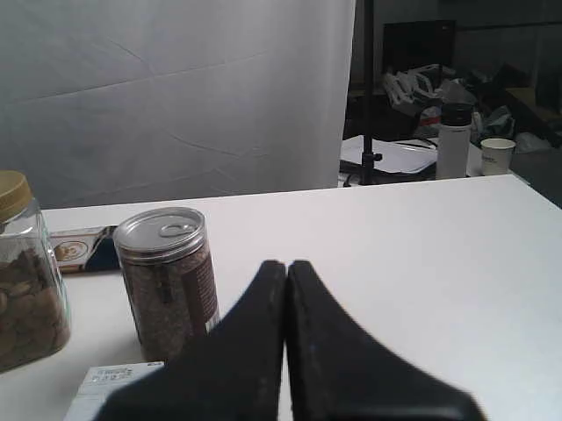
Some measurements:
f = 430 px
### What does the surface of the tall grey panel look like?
It is plain grey with no obvious pattern.

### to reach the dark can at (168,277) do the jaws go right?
No.

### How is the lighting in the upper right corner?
Dim and shadowy

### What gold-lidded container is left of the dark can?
Jar

